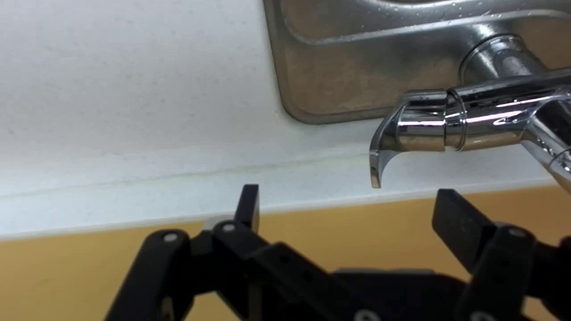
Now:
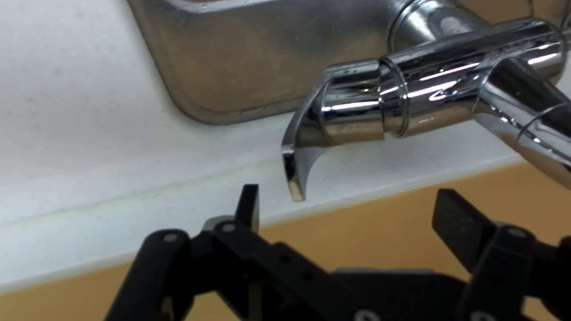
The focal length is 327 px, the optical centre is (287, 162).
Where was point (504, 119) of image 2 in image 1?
[544, 148]
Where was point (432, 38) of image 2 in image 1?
[496, 75]
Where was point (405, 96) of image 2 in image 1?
[464, 121]
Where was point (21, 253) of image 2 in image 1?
[160, 200]
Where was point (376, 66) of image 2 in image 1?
[445, 95]
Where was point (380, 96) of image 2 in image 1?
[444, 119]
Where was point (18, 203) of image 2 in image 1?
[164, 165]
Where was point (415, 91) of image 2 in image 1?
[472, 118]
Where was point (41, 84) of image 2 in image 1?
[203, 88]
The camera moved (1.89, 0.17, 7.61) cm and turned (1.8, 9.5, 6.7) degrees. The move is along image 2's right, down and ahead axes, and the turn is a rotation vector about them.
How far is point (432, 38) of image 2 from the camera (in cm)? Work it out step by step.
Same point in image 1: (496, 75)
Lens distortion: small
Corrected for the turn = (496, 75) rotated by (-1.8, -9.5, -6.7) degrees = (416, 74)
Shift in y = 74 - 38 = 36 px
Pixels from centre = 74 - 162 = -88 px
Depth = (focal length * move down - pixels from centre * move ahead) / shift = (327 * 0.17 - (-88) * 7.61) / 36 = (55.59 - (-669.68)) / 36 = 725.27 / 36 = 20.1 cm
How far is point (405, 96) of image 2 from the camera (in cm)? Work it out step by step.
Same point in image 1: (464, 121)
Lens distortion: small
Corrected for the turn = (464, 121) rotated by (-1.8, -9.5, -6.7) degrees = (394, 118)
Shift in y = 118 - 96 = 22 px
Pixels from centre = 118 - 162 = -44 px
Depth = (focal length * move down - pixels from centre * move ahead) / shift = (327 * 0.17 - (-44) * 7.61) / 22 = (55.59 - (-334.84)) / 22 = 390.43 / 22 = 17.7 cm
